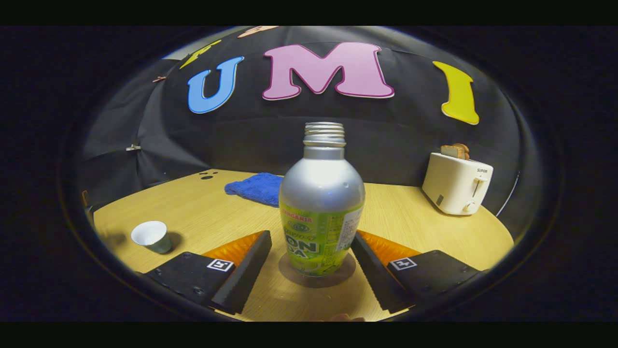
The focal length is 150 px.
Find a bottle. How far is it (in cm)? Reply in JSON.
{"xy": [322, 186], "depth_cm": 8.2}
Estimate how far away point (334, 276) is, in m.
0.130
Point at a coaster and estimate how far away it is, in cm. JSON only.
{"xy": [333, 279], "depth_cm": 12.6}
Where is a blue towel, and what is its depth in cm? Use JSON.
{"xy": [256, 189], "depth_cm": 31.6}
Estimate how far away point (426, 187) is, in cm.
32.5
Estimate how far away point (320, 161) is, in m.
0.088
